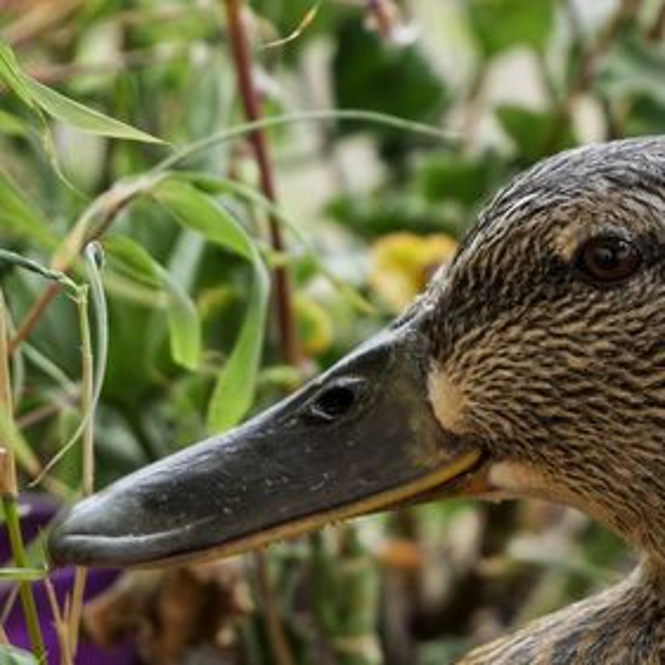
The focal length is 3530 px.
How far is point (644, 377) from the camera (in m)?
0.473
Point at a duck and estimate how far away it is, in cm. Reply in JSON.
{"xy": [623, 398], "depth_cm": 47.5}
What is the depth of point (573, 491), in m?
0.483
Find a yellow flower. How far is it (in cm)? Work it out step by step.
Position in the image: (405, 266)
Endpoints: (375, 289), (450, 237)
Apparent size = √((450 − 375)² + (289 − 237)²) = 91 px
Real size ≈ 1.5 cm
Depth = focal length × real size ÷ apparent size = 3530 × 1.5 ÷ 91 = 58.2 cm
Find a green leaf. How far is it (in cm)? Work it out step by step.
Position in the image: (256, 304)
Endpoints: (204, 192), (247, 410)
Apparent size = √((247 − 204)² + (410 − 192)²) = 222 px
Real size ≈ 3.0 cm
Depth = focal length × real size ÷ apparent size = 3530 × 3.0 ÷ 222 = 47.7 cm
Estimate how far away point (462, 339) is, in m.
0.477
